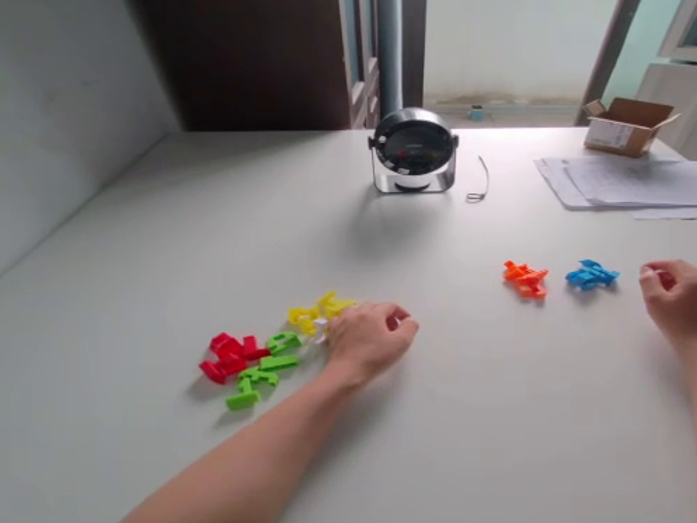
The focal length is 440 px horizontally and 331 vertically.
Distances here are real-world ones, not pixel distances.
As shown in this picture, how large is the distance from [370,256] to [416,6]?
170.7cm

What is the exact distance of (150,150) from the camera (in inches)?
42.90

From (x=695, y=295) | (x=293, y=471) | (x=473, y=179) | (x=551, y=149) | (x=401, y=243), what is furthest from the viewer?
(x=551, y=149)

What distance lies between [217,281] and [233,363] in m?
0.169

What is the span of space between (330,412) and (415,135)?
1.862 ft

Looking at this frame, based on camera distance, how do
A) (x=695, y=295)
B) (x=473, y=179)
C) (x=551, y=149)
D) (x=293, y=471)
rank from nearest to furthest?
1. (x=293, y=471)
2. (x=695, y=295)
3. (x=473, y=179)
4. (x=551, y=149)

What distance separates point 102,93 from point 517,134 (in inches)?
35.40

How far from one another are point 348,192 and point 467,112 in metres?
2.536

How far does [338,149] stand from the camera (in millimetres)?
1033

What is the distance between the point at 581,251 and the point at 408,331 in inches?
13.31

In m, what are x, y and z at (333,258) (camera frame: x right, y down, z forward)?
(-0.018, -0.007, 0.650)

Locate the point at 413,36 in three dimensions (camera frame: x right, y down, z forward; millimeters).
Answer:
(280, -1252, 1789)

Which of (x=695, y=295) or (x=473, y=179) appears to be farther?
(x=473, y=179)

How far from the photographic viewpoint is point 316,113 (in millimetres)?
1107

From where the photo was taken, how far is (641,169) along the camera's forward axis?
0.817 metres

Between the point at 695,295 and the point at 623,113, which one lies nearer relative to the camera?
the point at 695,295

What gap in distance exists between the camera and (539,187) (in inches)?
30.82

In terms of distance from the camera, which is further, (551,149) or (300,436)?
(551,149)

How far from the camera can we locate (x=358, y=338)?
456 mm

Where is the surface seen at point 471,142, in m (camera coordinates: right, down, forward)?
(0.292, -0.372, 0.991)

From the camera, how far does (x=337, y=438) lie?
39.0 centimetres

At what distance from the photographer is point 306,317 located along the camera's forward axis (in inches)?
21.87

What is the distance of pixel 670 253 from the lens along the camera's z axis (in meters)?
0.594
